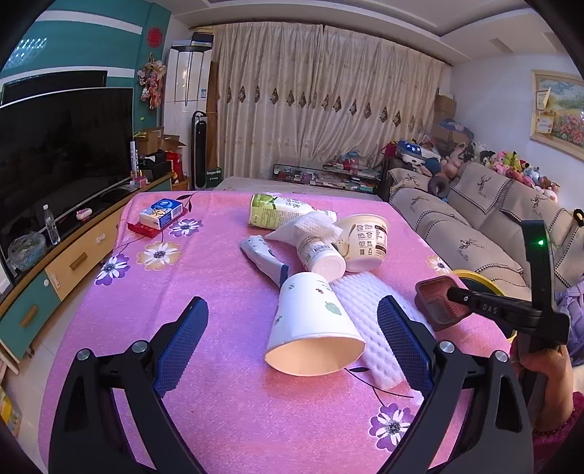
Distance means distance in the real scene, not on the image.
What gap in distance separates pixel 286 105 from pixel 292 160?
0.74 m

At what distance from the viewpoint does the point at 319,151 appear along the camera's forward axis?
9.125ft

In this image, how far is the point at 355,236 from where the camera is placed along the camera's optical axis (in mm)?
277

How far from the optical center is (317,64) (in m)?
2.13

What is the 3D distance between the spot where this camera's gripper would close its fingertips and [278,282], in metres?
0.14

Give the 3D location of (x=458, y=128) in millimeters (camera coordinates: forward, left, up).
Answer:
(1780, -1928, 1273)

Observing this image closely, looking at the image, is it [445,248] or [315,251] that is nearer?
[315,251]

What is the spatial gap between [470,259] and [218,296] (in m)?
1.28

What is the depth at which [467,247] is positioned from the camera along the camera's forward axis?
1.00m

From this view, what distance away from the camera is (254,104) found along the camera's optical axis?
2.43 metres

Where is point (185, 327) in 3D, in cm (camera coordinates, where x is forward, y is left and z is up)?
(8.2, 4.4, -3.7)

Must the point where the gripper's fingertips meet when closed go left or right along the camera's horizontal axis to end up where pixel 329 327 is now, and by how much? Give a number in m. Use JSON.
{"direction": "right", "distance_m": 0.030}

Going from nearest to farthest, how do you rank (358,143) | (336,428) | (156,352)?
(156,352) → (336,428) → (358,143)

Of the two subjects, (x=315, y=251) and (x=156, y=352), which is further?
(x=315, y=251)

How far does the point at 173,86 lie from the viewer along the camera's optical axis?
1.79 metres

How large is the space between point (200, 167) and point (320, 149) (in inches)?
60.43

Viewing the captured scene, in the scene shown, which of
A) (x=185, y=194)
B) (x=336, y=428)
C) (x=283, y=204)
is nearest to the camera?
(x=336, y=428)

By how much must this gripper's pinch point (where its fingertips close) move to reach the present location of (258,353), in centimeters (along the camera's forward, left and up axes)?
(6.3, 2.9, -7.3)

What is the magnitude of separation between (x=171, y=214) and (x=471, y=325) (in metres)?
0.53

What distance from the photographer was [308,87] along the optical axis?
232.4 centimetres

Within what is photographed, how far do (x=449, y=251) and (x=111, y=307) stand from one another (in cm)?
150.4

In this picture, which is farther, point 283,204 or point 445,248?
point 445,248

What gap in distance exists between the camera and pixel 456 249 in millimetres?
1060

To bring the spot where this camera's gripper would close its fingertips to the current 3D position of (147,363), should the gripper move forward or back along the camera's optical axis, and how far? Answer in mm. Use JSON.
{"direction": "back", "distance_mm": 71}

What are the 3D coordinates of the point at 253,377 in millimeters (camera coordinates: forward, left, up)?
(170, 32, -121)

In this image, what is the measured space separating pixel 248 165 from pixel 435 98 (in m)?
2.78

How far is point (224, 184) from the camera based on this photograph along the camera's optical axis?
2.33 meters
